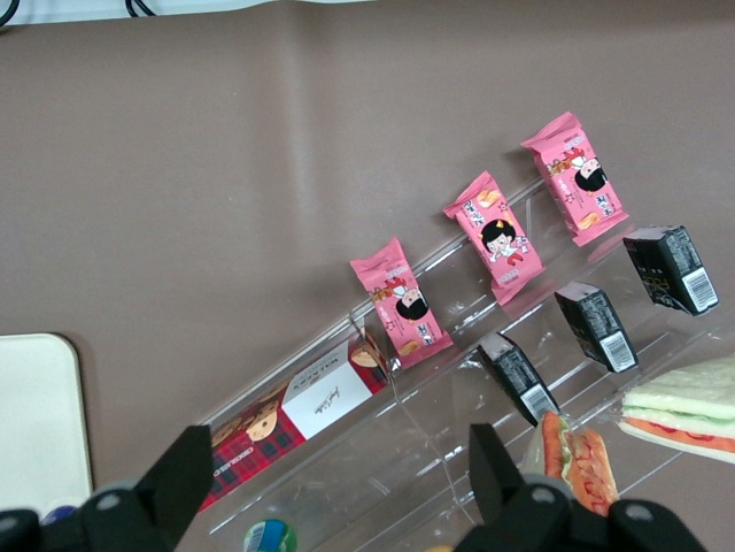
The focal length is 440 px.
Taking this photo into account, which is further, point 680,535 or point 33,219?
point 33,219

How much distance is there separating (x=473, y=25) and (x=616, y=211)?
0.249 metres

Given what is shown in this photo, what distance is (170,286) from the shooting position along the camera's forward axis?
1.634 ft

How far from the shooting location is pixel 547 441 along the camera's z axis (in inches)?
13.14

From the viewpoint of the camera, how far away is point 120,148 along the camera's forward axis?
484mm

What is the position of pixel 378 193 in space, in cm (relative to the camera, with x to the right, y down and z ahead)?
(0.6, -9.2, 49.2)

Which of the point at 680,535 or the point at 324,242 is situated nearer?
the point at 680,535

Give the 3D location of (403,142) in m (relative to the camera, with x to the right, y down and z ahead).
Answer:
(0.034, -0.148, 0.487)

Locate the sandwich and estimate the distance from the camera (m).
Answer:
(687, 411), 0.319 m

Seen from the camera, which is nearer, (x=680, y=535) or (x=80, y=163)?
(x=680, y=535)

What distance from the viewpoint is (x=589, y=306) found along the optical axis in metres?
0.359

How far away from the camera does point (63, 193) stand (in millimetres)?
487

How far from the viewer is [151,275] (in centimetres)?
49.7

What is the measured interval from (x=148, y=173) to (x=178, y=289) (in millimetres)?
132

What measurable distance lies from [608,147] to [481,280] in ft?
0.668

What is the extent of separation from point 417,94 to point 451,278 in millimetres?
206

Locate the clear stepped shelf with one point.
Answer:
(425, 461)

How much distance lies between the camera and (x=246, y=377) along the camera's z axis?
508 millimetres

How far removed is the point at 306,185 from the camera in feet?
1.608
